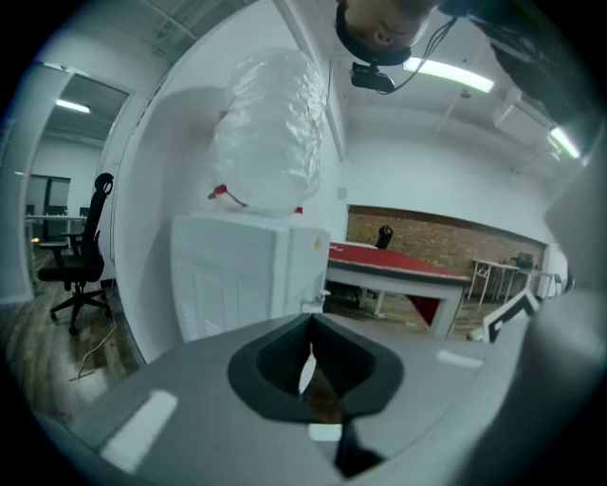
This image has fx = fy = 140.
Depth to the spot at pixel (411, 139), please. Tell me briefly. Close to 173.9 centimeters.
Distance to the spot at pixel (398, 237) exceeds distance to the spot at pixel (263, 327) by how much? Tell me briefly. Close to 200.7 centimeters.
Tell me the distance from the camera to the spot at pixel (304, 272). Tell me briefly. Estimated at 22.8 centimeters.
how far away is the spot at pixel (237, 325) from the camera in this shot
Answer in a sentence. I'd estimate 16.8 centimeters.
How far is the spot at pixel (296, 113) from me, looking through this camera? Answer in a sentence. That's 22.0 centimeters.
